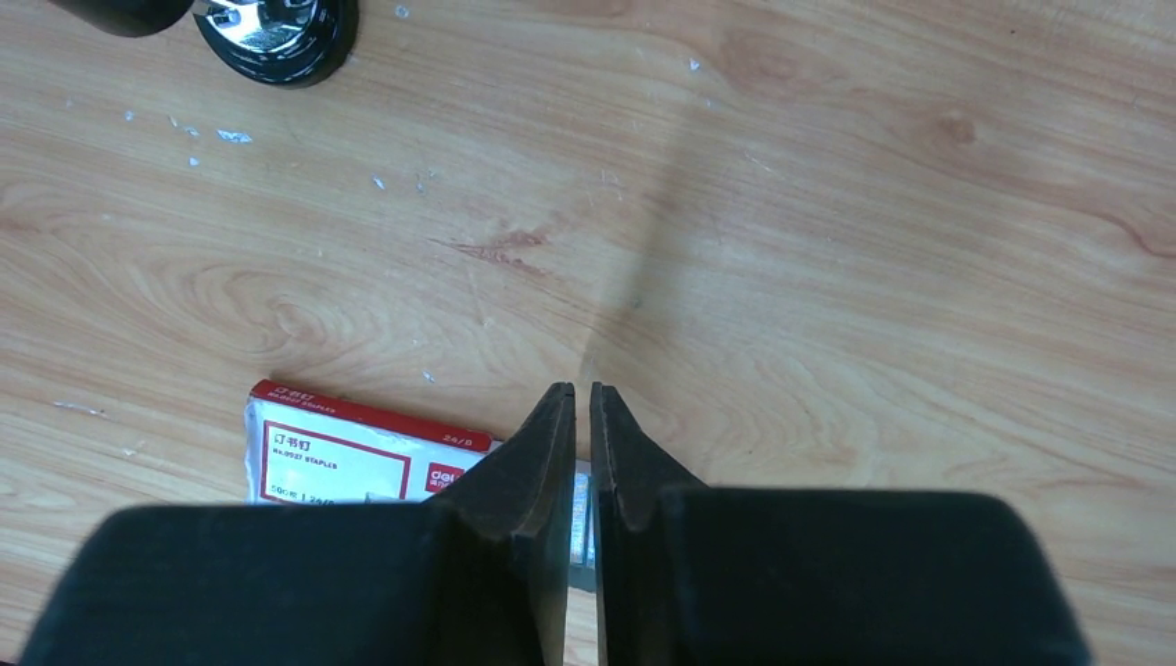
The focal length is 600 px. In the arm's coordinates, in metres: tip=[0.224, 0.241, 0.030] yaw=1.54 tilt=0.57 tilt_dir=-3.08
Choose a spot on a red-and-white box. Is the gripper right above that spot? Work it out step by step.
Red-and-white box: pixel (336, 450)
Spot straight below the gripper: (565, 375)
Offset right in the picture ≈ -0.063 m
Offset up in the picture ≈ -0.019 m
Picture right, in the arm's axes = (cos(yaw), sin(yaw)) = (cos(1.54), sin(1.54)) = (0.031, 1.000)
Picture up, in the arm's axes = (-sin(yaw), cos(yaw)) = (-1.000, 0.031)
Move = offset right × picture right + offset up × picture up = -0.063 × (0.031, 1.000) + (-0.019) × (-1.000, 0.031) = (0.017, -0.064) m
Target = tip + move = (0.224, 0.241) + (0.017, -0.064) = (0.241, 0.177) m
Distance to move = √(0.017² + (-0.064)²) = 0.066 m
Lined up (within 0.02 m)? 0.066 ≥ 0.02, so no
